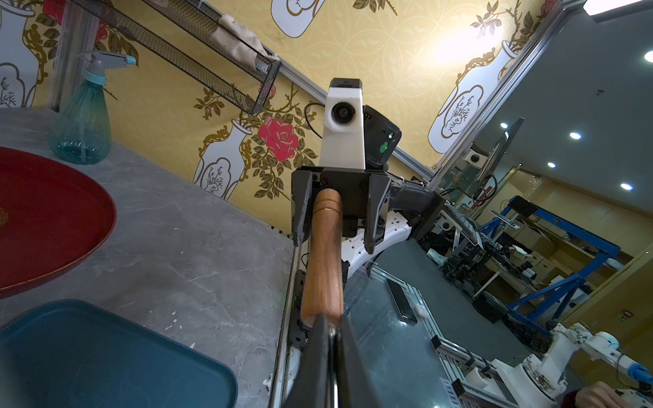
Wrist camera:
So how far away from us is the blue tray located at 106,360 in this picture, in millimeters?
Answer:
~279 mm
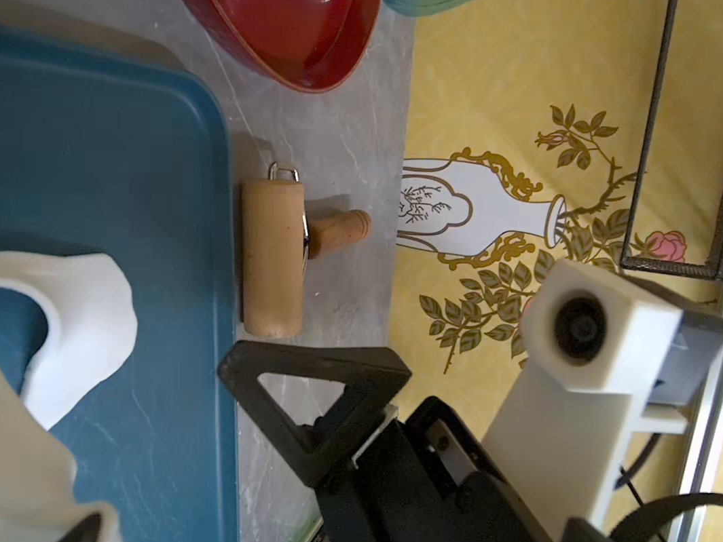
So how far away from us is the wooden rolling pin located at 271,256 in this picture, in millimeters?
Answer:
~282 mm
